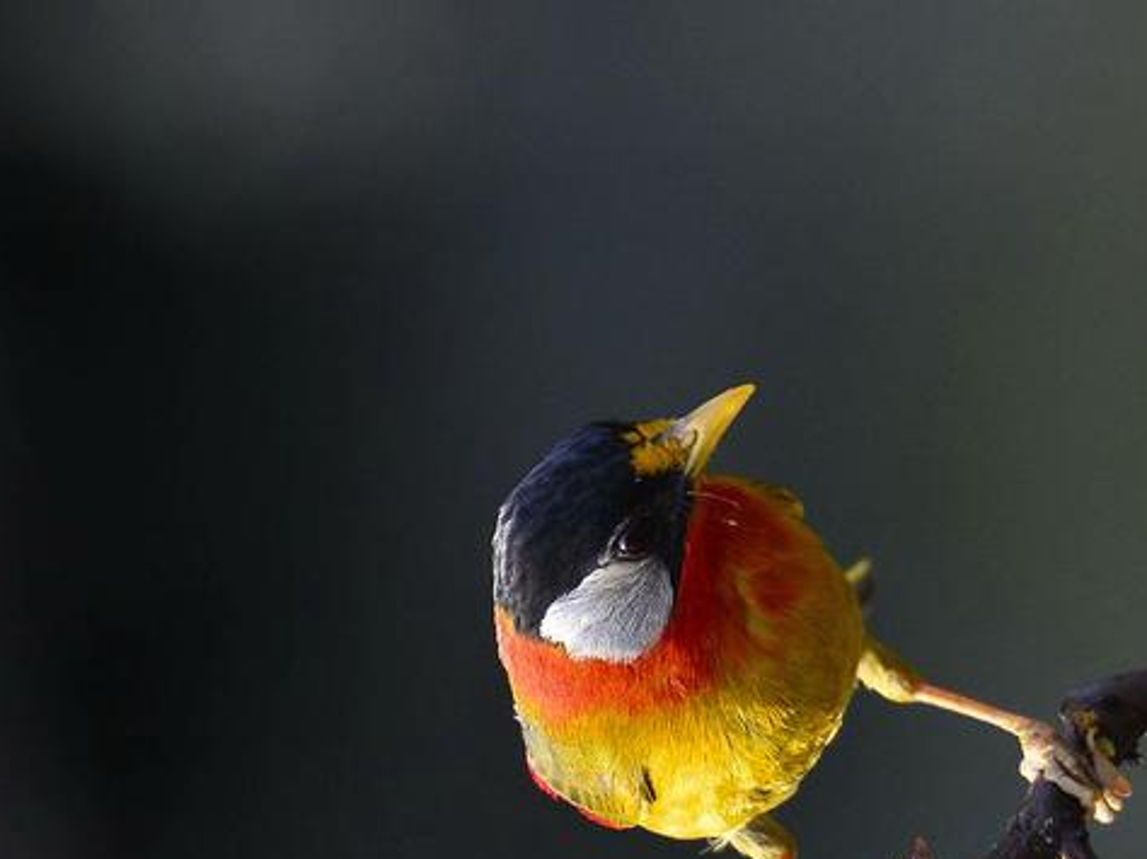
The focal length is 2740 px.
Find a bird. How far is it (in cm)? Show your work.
Position in the image: (702, 652)
Edges: (514, 492), (1114, 811)
Apparent size = √((1114 − 514)² + (811 − 492)²) = 680 px
Actual size ≈ 10.7 cm
Distance = focal length × actual size / apparent size = 2740 × 10.7 / 680 = 43.1 cm
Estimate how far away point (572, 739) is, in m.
0.44
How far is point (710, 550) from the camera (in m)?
0.44
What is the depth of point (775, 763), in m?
0.43
